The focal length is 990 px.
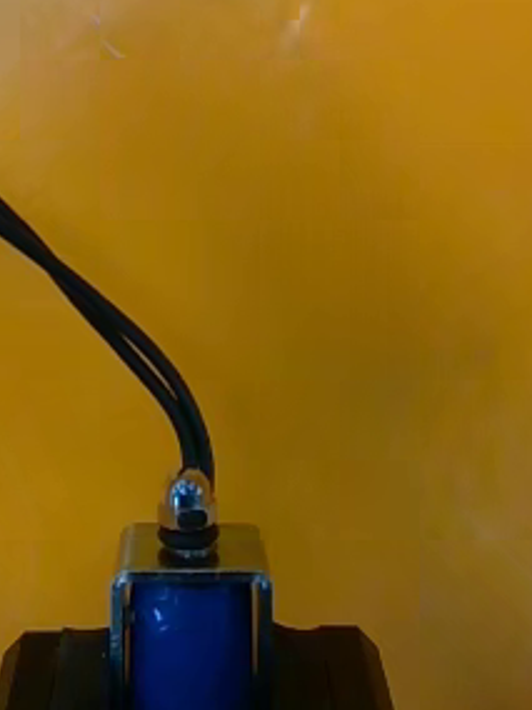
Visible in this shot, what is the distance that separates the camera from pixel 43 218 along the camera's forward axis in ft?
0.425

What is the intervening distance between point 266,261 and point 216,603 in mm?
50

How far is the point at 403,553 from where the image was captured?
15.1 centimetres

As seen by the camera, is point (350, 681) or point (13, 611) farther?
point (13, 611)

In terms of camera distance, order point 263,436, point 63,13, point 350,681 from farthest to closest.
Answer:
point 263,436, point 63,13, point 350,681

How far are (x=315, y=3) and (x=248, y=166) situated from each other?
24 mm

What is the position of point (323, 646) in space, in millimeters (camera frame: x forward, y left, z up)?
(105, -6, -29)

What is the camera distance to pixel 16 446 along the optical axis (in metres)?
0.138

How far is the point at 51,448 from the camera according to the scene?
139 mm

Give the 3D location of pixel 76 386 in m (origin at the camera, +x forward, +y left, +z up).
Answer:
(0.137, 0.026, -0.004)

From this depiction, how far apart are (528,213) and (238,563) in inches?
2.58

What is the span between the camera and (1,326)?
0.133 m

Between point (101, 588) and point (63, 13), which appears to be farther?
point (101, 588)

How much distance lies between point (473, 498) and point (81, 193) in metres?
0.072

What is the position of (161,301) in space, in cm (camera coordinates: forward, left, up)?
(13.5, 1.4, 0.8)

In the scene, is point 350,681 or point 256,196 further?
point 256,196

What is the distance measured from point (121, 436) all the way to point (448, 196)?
0.185 feet

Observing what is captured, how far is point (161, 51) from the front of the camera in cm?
12.6

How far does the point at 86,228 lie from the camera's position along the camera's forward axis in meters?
0.131

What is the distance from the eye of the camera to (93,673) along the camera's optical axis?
100 millimetres

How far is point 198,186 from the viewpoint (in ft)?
0.431

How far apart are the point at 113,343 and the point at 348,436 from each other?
0.036 metres

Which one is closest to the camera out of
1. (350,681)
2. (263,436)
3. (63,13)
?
(350,681)
